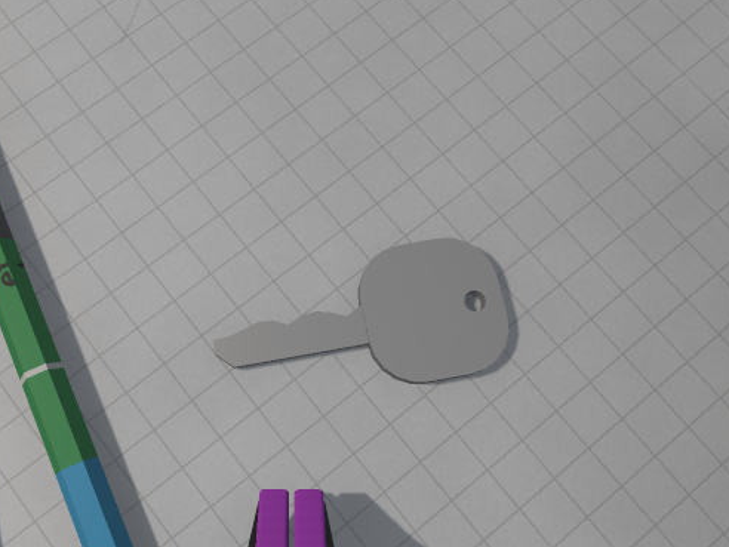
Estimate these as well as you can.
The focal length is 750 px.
Query: Estimate depth: the key at x=397, y=317. [millimeters] Roughly is fine. Leave out the unit.
Result: 138
Query: Could you check which is nearer to the camera, the spot at pixel x=343, y=438 or the spot at pixel x=697, y=150?
Result: spot at pixel x=343, y=438
Query: The pencil at x=21, y=322 is how far from the camera? [millimeters] Roughly is fine. Leave out the unit.
Result: 125
Query: Give the depth of the spot at pixel x=556, y=390 relative to the camera. [millimeters] Roughly is fine. Leave out the unit.
Result: 141
Query: The spot at pixel x=20, y=398 is how far from the camera? [millimeters] Roughly is fine. Leave out the unit.
Result: 128
